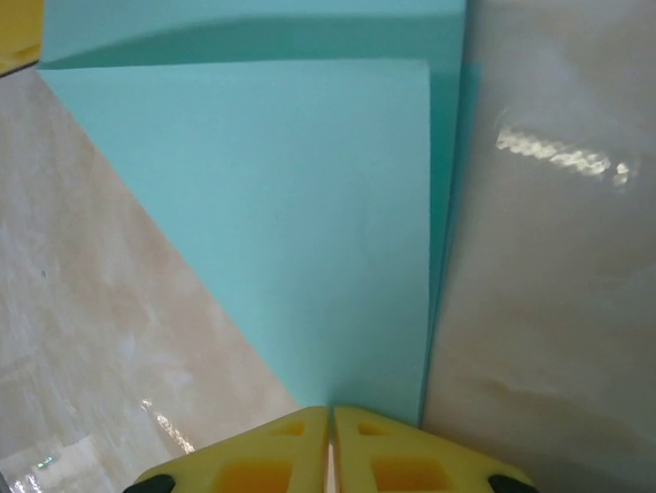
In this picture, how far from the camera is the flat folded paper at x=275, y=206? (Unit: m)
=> 0.091 m.
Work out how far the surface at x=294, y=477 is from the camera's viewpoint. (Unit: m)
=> 0.063 m.
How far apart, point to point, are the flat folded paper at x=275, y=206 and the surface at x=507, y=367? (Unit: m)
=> 0.052 m.
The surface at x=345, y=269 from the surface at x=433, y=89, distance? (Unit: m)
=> 0.034 m.
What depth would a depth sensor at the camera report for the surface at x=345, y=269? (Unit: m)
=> 0.083 m.
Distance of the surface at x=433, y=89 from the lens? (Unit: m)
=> 0.067 m.
